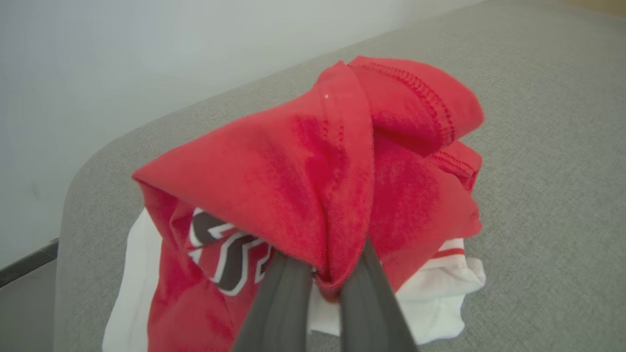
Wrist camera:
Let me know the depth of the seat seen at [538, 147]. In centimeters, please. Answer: Approx. 20.4 centimeters.
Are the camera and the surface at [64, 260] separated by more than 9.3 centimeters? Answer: Yes.
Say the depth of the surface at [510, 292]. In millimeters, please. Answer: Approx. 147 millimeters.
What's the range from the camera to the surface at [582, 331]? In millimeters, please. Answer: Approx. 131 millimeters.
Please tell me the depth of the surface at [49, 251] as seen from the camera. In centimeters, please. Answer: Approx. 58.1 centimeters.
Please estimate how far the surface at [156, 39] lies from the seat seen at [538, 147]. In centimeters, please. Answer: Approx. 60.8 centimeters.
